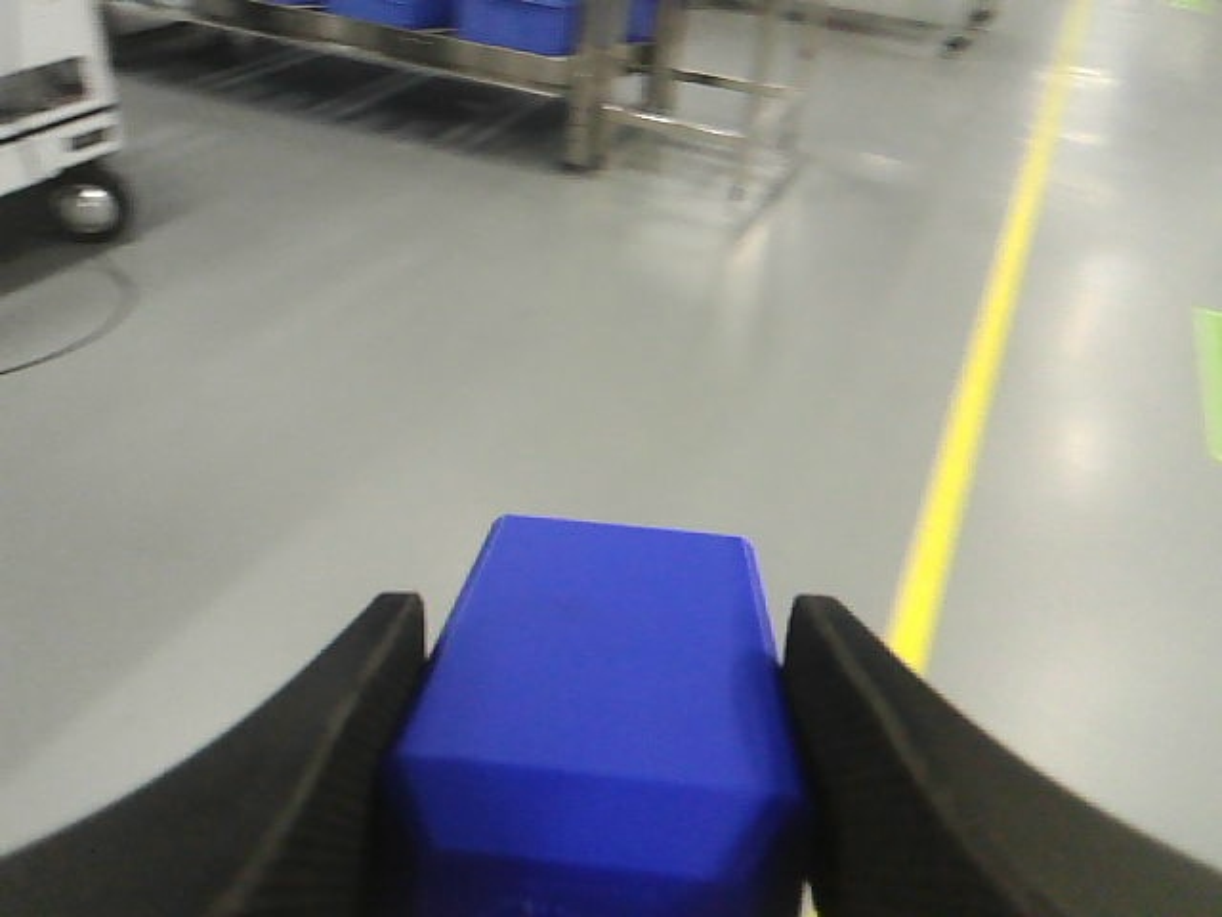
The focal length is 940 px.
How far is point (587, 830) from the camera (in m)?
0.094
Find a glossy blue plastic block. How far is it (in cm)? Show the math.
Location: (592, 763)
Opposite edges: (411, 717), (785, 717)
Apparent span = 785 − 411 = 374 px
Real span ≈ 4.2 cm
Distance from the camera = focal length × real span ÷ apparent span = 940 × 4.2 ÷ 374 = 10.6 cm
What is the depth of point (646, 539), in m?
0.147
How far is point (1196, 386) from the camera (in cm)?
219.7
